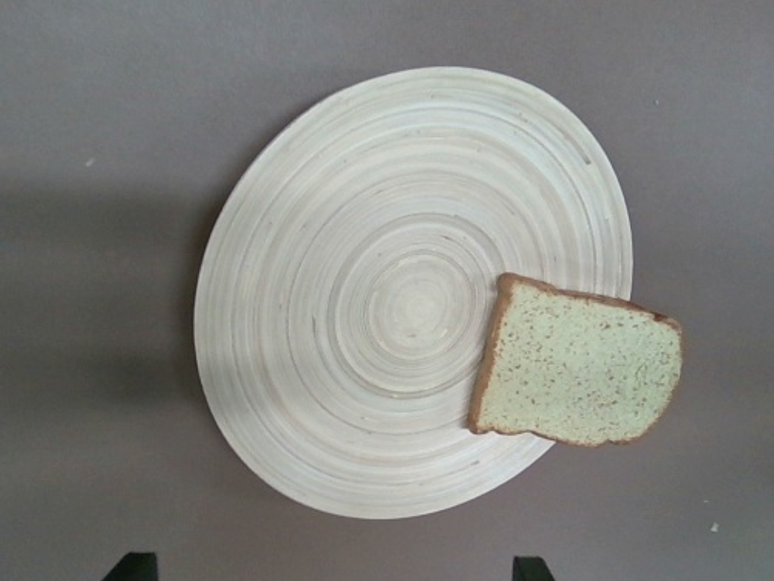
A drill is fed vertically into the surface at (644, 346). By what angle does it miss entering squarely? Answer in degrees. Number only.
17
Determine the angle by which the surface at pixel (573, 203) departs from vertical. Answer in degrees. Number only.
65
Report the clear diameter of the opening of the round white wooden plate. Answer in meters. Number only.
0.275
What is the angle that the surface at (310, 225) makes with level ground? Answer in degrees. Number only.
18
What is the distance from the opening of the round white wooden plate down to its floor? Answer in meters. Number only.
0.030
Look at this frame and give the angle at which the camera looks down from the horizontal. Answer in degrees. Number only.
63
